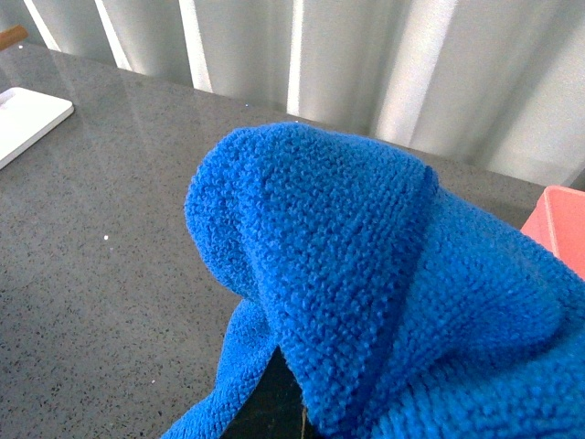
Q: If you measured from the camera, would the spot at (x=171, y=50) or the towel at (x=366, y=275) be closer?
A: towel at (x=366, y=275)
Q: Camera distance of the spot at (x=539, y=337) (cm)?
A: 6.3
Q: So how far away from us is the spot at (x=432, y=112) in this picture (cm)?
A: 45.4
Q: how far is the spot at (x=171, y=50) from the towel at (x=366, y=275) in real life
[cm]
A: 62.7
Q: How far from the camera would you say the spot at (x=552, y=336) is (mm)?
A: 64
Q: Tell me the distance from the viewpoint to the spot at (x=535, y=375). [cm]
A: 5.9
